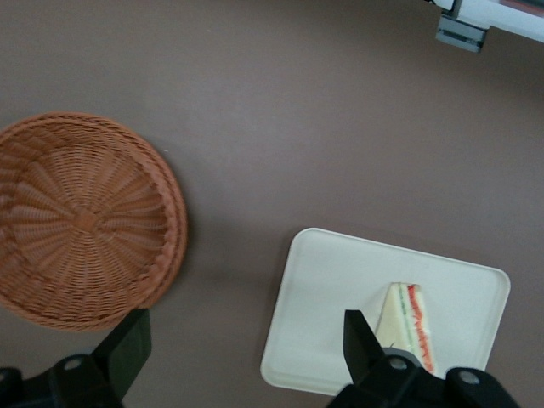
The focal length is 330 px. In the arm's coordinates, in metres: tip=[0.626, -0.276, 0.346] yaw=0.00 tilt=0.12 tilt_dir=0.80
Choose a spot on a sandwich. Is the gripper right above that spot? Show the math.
Sandwich: pixel (410, 327)
Going straight down, the gripper lands at: (247, 224)
Error right in the image ≈ 0.234 m
Error up in the image ≈ -0.151 m
Image right, in the arm's axes = (cos(yaw), sin(yaw)) = (cos(0.00), sin(0.00)) = (1.000, 0.000)
Image up, in the arm's axes = (-sin(yaw), cos(yaw)) = (0.000, 1.000)
Move = error right × image right + error up × image up = 0.234 × (1.000, 0.000) + (-0.151) × (0.000, 1.000) = (0.234, -0.151) m
New position = tip + move = (0.626, -0.276) + (0.234, -0.151) = (0.860, -0.427) m
Length of the move = √(0.234² + (-0.151)²) = 0.278 m
Lined up (within 0.02 m)? 0.278 ≥ 0.02, so no
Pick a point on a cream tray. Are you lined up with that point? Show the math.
Cream tray: pixel (340, 281)
Going straight down, the gripper lands at: (247, 224)
Error right in the image ≈ 0.146 m
Error up in the image ≈ -0.096 m
Image right, in the arm's axes = (cos(yaw), sin(yaw)) = (cos(0.00), sin(0.00)) = (1.000, 0.000)
Image up, in the arm's axes = (-sin(yaw), cos(yaw)) = (0.000, 1.000)
Move = error right × image right + error up × image up = 0.146 × (1.000, 0.000) + (-0.096) × (0.000, 1.000) = (0.146, -0.096) m
New position = tip + move = (0.626, -0.276) + (0.146, -0.096) = (0.772, -0.372) m
Length of the move = √(0.146² + (-0.096)²) = 0.175 m
Lined up (within 0.02 m)? 0.175 ≥ 0.02, so no
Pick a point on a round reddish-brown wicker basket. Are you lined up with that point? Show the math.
Round reddish-brown wicker basket: pixel (85, 221)
Going straight down, the gripper lands at: (247, 224)
Error right in the image ≈ -0.232 m
Error up in the image ≈ 0.012 m
Image right, in the arm's axes = (cos(yaw), sin(yaw)) = (cos(0.00), sin(0.00)) = (1.000, 0.000)
Image up, in the arm's axes = (-sin(yaw), cos(yaw)) = (0.000, 1.000)
Move = error right × image right + error up × image up = -0.232 × (1.000, 0.000) + 0.012 × (0.000, 1.000) = (-0.232, 0.012) m
New position = tip + move = (0.626, -0.276) + (-0.232, 0.012) = (0.394, -0.264) m
Length of the move = √((-0.232)² + 0.012²) = 0.232 m
Lined up (within 0.02 m)? 0.232 ≥ 0.02, so no
